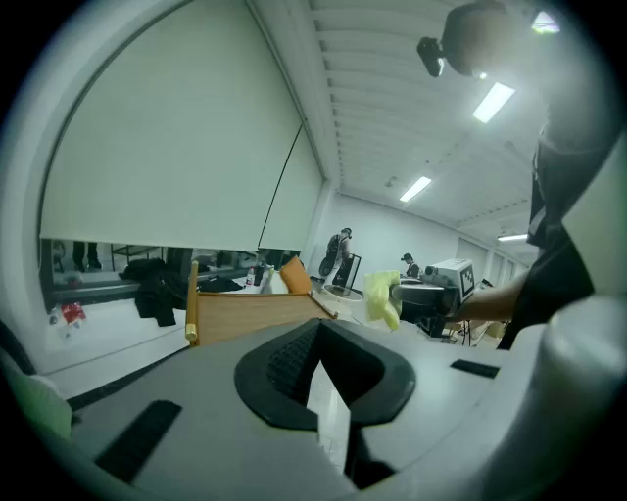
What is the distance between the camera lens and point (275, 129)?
1.228 meters

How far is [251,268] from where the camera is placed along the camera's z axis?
1.422m

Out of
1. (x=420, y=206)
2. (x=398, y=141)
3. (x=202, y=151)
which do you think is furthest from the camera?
(x=420, y=206)

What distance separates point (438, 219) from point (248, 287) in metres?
4.921

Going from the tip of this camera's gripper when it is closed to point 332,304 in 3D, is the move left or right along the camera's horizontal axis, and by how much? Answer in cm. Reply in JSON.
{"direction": "right", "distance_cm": 22.9}

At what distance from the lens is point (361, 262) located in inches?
157.09

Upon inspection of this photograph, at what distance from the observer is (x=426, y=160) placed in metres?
1.871

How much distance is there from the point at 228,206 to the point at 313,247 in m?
2.358

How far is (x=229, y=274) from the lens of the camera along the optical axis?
1.443 m

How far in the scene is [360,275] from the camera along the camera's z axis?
397.4cm

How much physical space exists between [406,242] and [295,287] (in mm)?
3575

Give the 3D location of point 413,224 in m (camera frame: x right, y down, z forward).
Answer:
(2.876, -0.693, 3.837)

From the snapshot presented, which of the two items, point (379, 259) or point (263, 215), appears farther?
point (379, 259)

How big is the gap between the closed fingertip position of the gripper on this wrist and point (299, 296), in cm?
79.5

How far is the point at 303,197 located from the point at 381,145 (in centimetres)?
158.0

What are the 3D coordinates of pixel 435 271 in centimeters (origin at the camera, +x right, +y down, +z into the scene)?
(25.4, 5.0, 26.1)

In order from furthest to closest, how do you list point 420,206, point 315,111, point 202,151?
point 420,206
point 315,111
point 202,151

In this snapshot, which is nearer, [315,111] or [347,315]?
[315,111]

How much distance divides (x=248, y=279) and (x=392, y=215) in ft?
13.319

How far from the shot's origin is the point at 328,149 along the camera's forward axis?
2279 mm

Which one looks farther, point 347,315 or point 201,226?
point 347,315

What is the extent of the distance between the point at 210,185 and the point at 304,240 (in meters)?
2.455

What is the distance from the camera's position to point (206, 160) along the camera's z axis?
0.733 meters

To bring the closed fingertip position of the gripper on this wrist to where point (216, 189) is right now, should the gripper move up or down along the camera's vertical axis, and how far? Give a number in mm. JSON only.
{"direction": "up", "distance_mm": 472}

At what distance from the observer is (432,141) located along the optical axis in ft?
4.731

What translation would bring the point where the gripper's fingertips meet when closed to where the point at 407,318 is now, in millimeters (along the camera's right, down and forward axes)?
(185, 95, 155)

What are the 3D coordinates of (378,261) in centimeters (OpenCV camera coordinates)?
(175.8, 38.1, 392.7)
